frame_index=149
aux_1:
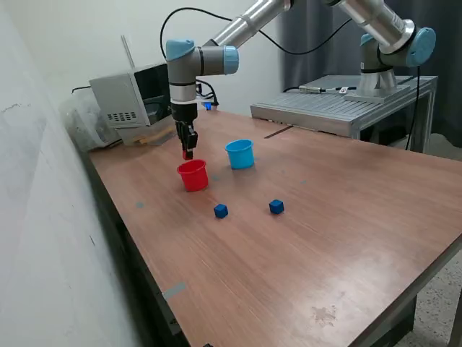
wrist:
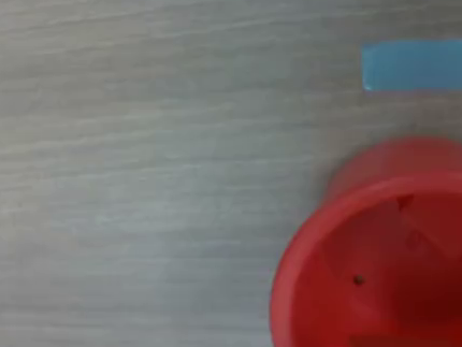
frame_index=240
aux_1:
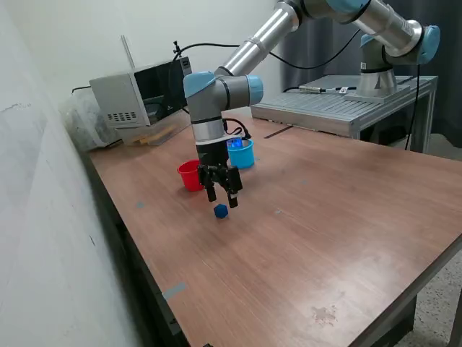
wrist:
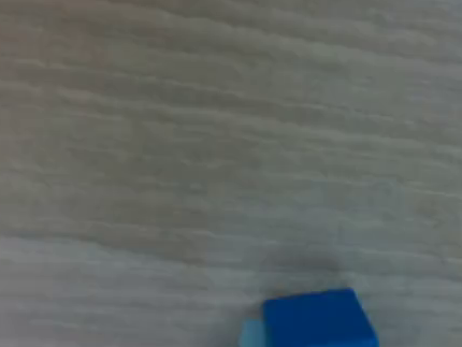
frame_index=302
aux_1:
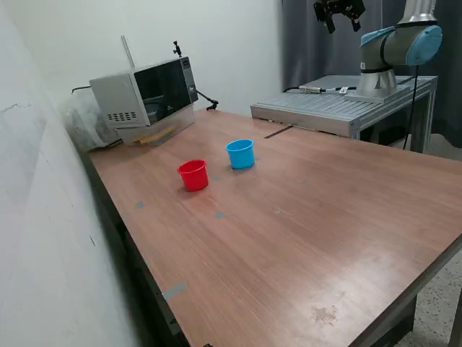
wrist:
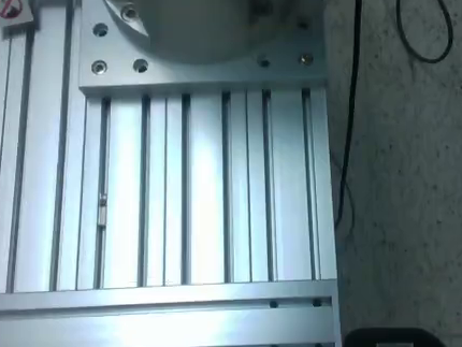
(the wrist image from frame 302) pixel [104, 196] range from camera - 474 millimetres
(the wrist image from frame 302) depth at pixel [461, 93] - 1289 millimetres
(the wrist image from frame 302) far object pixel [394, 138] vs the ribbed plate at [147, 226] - pixel [394, 138]
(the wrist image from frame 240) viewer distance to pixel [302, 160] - 166 millimetres
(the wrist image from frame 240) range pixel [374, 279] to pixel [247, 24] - 78 millimetres
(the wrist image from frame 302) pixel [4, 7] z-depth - 500 millimetres
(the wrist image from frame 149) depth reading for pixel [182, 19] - 249 millimetres
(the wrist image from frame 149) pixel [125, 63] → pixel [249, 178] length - 66 millimetres
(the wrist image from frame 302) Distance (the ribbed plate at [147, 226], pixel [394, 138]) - 900 millimetres
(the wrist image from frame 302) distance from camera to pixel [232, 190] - 470 millimetres
